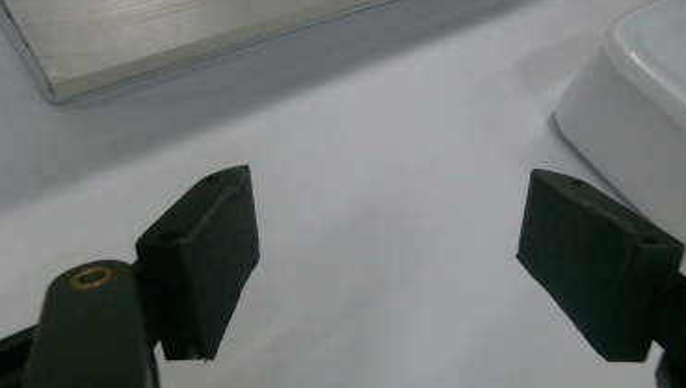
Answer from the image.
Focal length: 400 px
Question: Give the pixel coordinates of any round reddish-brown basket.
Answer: Round reddish-brown basket not visible

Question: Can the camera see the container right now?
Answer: Yes

